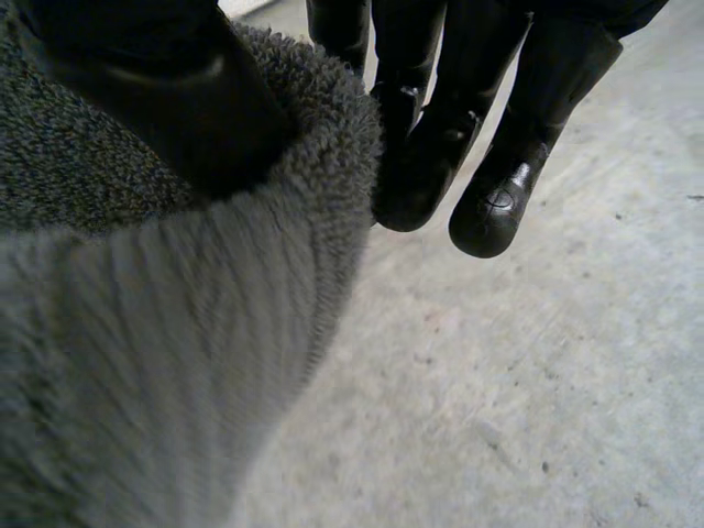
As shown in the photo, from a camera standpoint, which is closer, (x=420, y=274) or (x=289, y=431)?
(x=289, y=431)

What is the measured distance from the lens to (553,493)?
499 millimetres

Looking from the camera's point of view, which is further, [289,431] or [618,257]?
[618,257]

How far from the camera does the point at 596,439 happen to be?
0.522 metres

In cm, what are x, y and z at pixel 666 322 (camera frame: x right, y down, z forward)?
(43.3, 8.5, 58.4)

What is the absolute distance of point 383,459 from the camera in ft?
1.714

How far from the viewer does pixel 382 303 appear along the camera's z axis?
0.610 m

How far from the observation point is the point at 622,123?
75.0cm

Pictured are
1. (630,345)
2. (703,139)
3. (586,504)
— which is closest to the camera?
(586,504)

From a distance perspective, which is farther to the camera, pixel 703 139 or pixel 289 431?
pixel 703 139

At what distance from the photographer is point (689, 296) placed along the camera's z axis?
1.970 ft

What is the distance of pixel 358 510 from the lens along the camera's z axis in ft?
1.639

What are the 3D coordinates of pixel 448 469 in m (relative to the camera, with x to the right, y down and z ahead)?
(0.120, 0.250, 0.515)

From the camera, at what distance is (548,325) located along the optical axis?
0.589 metres

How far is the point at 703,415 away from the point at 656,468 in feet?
0.312

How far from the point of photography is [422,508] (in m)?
0.498

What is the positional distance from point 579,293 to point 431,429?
28.6 cm

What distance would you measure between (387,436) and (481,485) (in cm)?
12.1

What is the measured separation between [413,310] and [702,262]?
430 millimetres

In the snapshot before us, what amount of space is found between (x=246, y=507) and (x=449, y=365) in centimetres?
30.1

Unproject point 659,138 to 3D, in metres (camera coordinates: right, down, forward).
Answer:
(0.533, -0.210, 0.734)

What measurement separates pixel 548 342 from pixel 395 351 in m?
0.205

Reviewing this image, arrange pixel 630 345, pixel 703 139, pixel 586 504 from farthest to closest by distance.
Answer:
pixel 703 139 → pixel 630 345 → pixel 586 504
